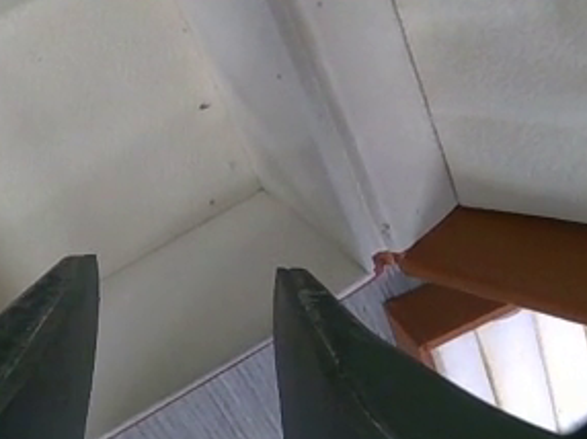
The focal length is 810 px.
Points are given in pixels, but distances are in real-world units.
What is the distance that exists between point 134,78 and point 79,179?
28 mm

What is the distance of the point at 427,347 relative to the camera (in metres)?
0.221

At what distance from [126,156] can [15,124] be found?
0.090 ft

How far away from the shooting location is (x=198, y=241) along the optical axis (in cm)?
19.6

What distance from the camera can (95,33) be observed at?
0.583ft

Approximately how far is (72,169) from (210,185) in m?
0.034

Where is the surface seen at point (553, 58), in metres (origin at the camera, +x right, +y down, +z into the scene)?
(0.036, -0.023, 0.117)

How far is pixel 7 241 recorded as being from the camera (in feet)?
0.625

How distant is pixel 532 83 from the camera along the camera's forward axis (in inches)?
4.83

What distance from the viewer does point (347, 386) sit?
3.52 inches

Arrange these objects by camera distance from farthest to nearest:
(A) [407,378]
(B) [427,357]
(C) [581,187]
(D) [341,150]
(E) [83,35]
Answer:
(B) [427,357] → (E) [83,35] → (D) [341,150] → (C) [581,187] → (A) [407,378]

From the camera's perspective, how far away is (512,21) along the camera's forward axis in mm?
119

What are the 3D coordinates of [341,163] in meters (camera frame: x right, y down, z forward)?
(0.009, -0.011, 0.151)

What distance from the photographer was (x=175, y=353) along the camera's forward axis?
6.50 inches

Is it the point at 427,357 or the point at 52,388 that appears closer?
the point at 52,388

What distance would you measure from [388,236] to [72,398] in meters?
0.068

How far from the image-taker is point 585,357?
0.783 ft

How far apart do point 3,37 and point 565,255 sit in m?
0.123

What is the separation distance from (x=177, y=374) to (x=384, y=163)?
0.189ft

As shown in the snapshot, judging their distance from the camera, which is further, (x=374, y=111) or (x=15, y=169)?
(x=15, y=169)

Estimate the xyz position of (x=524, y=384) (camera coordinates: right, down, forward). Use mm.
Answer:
(64, 46, 236)

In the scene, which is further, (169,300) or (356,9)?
(169,300)

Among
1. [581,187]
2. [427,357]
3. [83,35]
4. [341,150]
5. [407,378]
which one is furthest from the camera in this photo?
[427,357]
